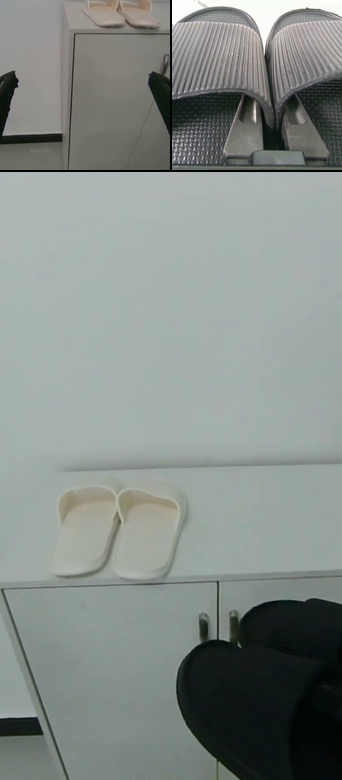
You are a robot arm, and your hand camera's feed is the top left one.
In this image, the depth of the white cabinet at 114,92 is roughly 41.3 centimetres.
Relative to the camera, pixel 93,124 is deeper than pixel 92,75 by 10.3 centimetres.
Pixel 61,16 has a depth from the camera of 51.8 centimetres.
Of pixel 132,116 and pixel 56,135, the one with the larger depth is pixel 56,135.
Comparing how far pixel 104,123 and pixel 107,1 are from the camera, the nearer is pixel 107,1.
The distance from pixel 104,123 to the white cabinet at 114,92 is 11.1 centimetres.
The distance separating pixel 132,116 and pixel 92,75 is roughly 18.9 centimetres.
